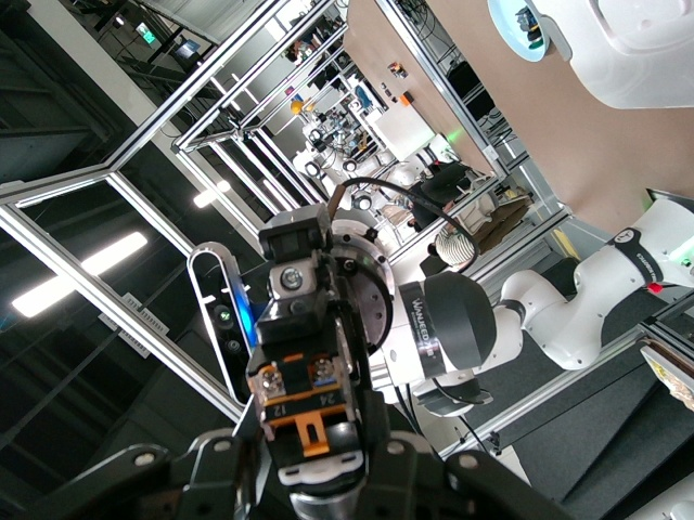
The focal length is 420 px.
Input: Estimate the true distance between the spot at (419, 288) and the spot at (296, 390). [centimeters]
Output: It comes to 32.0 centimeters.
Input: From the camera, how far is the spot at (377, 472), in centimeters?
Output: 10.5 centimeters from the camera.
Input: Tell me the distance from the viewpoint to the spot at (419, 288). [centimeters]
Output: Maybe 43.2 centimeters.
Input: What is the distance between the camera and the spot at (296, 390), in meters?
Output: The spot at (296, 390) sits about 0.124 meters away.
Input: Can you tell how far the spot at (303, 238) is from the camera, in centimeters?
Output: Its depth is about 15.4 centimeters.
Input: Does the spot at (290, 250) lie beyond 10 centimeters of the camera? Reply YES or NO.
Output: YES
